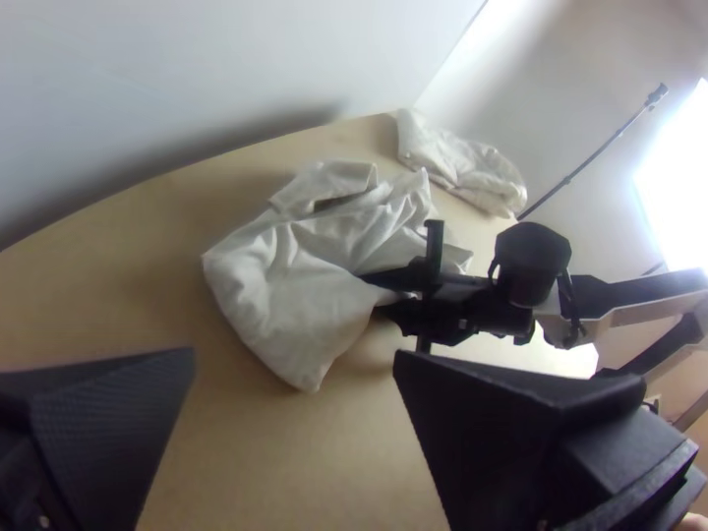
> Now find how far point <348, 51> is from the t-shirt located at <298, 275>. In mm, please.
499 mm.
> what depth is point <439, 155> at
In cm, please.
60.0 cm.
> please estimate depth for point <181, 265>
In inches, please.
12.7 in.
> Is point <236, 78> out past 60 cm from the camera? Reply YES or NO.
NO.
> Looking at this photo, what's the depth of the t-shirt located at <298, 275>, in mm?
351 mm.
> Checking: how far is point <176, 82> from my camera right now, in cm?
37.3 cm.
